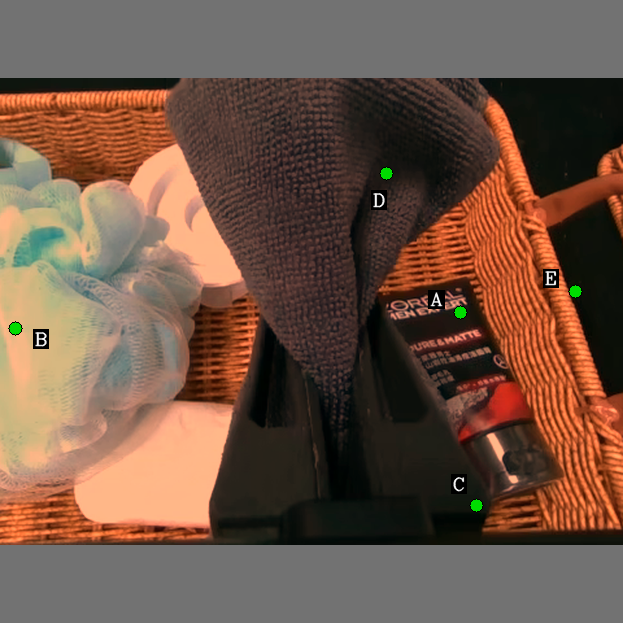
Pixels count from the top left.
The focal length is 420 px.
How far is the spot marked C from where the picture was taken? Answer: 64mm
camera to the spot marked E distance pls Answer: 303mm
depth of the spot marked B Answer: 136mm
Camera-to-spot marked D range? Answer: 87mm
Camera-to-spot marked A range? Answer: 260mm
